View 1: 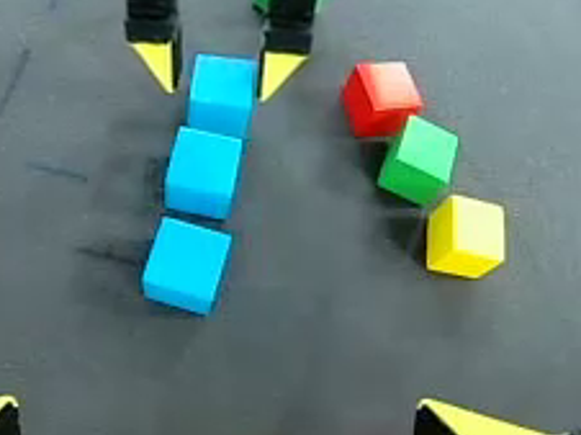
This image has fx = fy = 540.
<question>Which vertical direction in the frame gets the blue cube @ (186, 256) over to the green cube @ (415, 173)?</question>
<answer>up</answer>
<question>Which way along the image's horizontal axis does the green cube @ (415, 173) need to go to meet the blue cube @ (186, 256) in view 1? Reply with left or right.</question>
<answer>left</answer>
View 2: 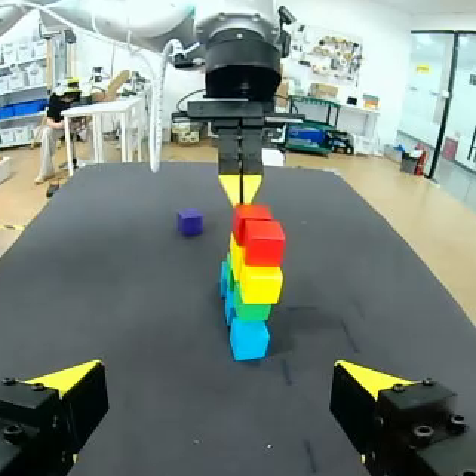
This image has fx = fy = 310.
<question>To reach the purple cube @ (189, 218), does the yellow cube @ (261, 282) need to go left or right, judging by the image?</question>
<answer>left</answer>
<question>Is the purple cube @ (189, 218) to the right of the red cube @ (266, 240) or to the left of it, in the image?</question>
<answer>left</answer>
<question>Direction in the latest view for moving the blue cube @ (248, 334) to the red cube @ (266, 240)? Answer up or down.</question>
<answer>up</answer>
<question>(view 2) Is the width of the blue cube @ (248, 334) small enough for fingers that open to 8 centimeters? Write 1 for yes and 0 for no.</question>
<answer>1</answer>
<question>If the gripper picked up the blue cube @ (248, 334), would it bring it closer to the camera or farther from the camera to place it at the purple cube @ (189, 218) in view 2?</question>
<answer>farther</answer>
